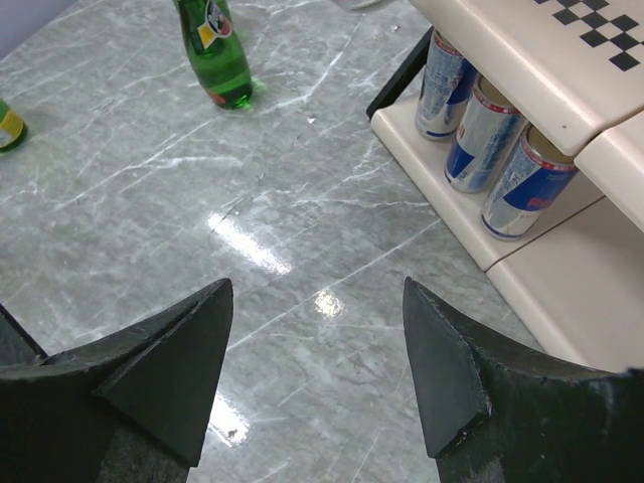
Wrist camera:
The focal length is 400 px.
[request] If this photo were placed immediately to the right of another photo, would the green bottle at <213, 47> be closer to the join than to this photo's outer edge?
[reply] yes
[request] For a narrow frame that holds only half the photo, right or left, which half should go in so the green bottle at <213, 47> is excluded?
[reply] right
